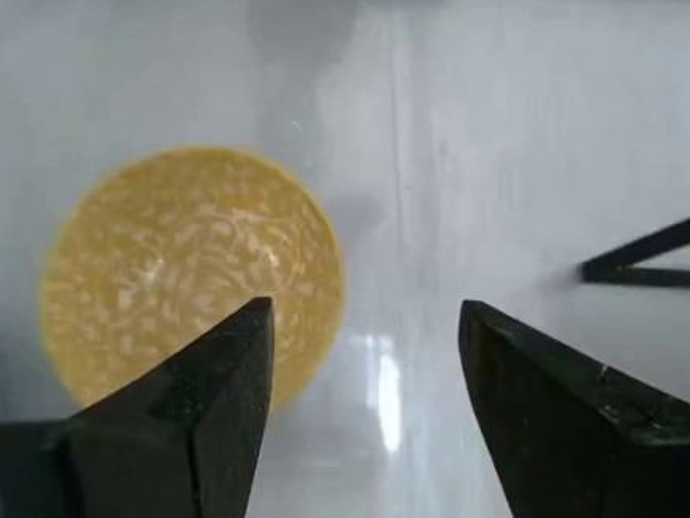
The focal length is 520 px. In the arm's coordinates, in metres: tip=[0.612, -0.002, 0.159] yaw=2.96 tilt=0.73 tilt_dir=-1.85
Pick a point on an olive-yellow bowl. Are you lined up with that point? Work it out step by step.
Olive-yellow bowl: at (198, 232)
Going straight down, the gripper lands at: (317, 379)
Gap right in the image ≈ -0.056 m
Gap up in the image ≈ 0.063 m
Image right, in the arm's axes = (cos(yaw), sin(yaw)) = (cos(2.96), sin(2.96)) = (-0.984, 0.181)
Image up, in the arm's axes = (-sin(yaw), cos(yaw)) = (-0.181, -0.984)
Move = gap right × image right + gap up × image up = -0.056 × (-0.984, 0.181) + 0.063 × (-0.181, -0.984) = (0.044, -0.072) m
New position = tip + move = (0.612, -0.002) + (0.044, -0.072) = (0.656, -0.074) m
Distance to move = √(0.044² + (-0.072)²) = 0.084 m
Lined up (within 0.02 m)? 0.084 ≥ 0.02, so no
